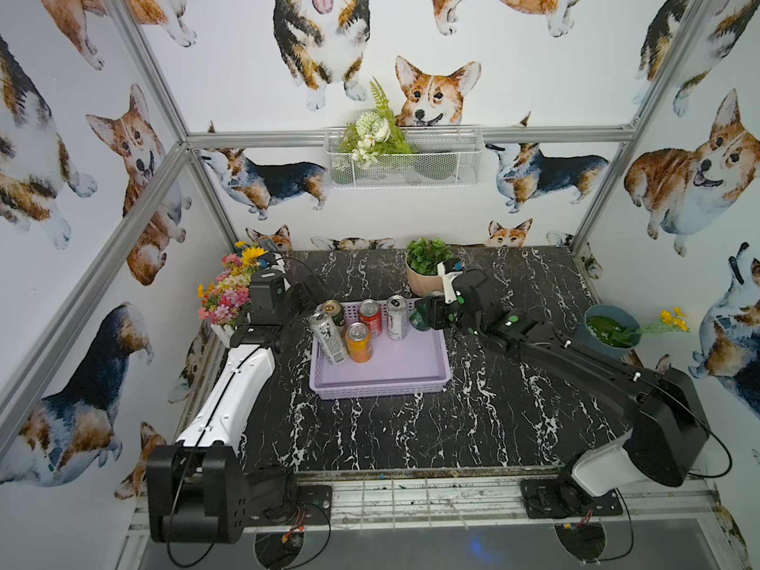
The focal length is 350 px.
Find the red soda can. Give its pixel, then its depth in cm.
(369, 313), 94.3 cm
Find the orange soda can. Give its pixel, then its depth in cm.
(358, 340), 89.5 cm
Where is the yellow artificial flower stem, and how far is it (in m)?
(669, 320), 0.825 m
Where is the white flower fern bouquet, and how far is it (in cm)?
(375, 133), 78.9 cm
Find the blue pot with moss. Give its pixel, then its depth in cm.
(631, 326), 91.5 cm
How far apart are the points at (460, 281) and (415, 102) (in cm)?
52.6
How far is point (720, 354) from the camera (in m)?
0.744
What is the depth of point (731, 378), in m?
0.719
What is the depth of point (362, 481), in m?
0.788
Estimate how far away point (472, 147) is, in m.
0.959
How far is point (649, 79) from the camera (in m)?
0.867
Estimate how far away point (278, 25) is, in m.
0.767
